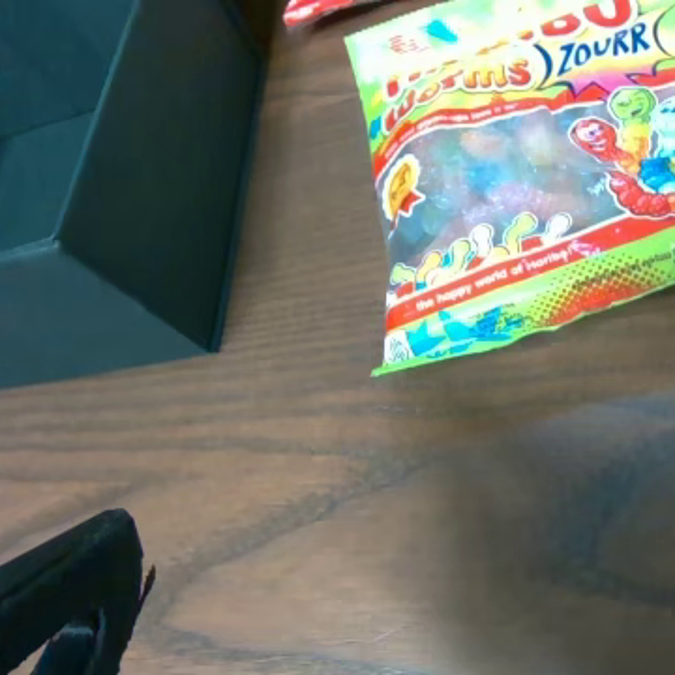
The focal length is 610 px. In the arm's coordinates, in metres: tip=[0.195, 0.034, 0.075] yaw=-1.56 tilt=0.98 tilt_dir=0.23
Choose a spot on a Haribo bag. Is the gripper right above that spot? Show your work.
Haribo bag: at (574, 190)
Going straight down, the gripper lands at: (524, 609)
Gap right in the picture: about 0.029 m
Gap up in the picture: about 0.126 m
Picture right, in the arm's axes = (cos(yaw), sin(yaw)) = (cos(-1.56), sin(-1.56)) = (0.011, -1.000)
Picture up, in the arm's axes = (-sin(yaw), cos(yaw)) = (1.000, 0.011)
Move = gap right * picture right + gap up * picture up = 0.029 * (0.011, -1.000) + 0.126 * (1.000, 0.011) = (0.126, -0.028) m
Goal = tip + move = (0.195, 0.034) + (0.126, -0.028) = (0.321, 0.006) m
Length of the move = sqrt(0.126^2 + (-0.028)^2) = 0.129 m
Lined up (within 0.02 m)? 0.129 >= 0.02, so no
